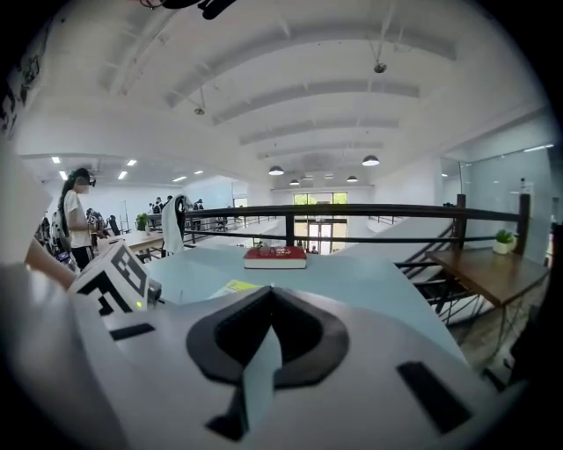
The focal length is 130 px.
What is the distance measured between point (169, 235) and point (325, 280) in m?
1.247

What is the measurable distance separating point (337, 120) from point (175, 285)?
5246 mm

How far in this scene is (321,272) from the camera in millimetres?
505

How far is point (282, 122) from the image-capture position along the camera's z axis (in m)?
3.744

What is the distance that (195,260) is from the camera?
2.236 feet

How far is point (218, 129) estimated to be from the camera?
3754 millimetres

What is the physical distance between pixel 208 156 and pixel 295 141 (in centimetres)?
326.7

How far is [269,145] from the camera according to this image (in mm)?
4985

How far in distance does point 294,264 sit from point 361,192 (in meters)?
7.599

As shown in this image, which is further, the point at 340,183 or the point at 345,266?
the point at 340,183

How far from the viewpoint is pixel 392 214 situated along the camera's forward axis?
2.165ft

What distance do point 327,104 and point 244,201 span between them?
494.1 centimetres

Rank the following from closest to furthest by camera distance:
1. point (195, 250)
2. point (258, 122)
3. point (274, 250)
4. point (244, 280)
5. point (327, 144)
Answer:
point (244, 280)
point (274, 250)
point (195, 250)
point (258, 122)
point (327, 144)

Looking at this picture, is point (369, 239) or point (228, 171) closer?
point (369, 239)

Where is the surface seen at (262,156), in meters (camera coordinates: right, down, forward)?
(-0.592, -3.068, 5.581)

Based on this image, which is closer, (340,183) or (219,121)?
(219,121)

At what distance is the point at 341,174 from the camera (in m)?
6.227

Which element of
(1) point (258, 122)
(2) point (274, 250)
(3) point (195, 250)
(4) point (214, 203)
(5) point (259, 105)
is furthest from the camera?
(4) point (214, 203)

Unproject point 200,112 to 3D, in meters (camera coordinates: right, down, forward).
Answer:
(-1.447, -2.138, 1.904)

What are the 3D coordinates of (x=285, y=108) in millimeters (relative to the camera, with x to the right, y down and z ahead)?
(275, -3299, 3089)

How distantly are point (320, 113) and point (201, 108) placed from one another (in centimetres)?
328.3

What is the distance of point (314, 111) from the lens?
314.1 centimetres

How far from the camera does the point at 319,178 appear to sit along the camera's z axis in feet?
21.227
